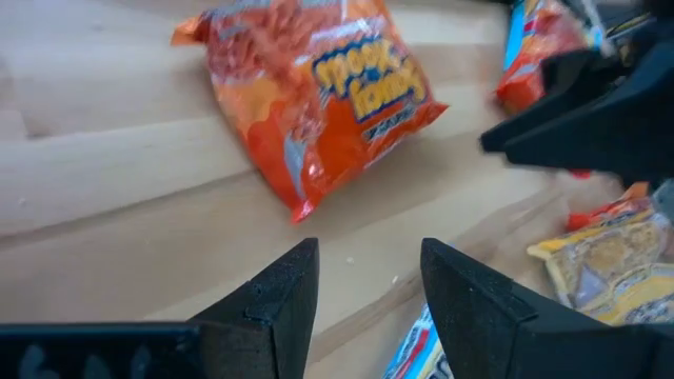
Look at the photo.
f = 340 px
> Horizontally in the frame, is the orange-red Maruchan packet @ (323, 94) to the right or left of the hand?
left
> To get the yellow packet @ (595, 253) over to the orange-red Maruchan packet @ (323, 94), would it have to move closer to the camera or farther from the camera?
closer
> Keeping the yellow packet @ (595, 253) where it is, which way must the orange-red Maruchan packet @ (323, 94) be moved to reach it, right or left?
right
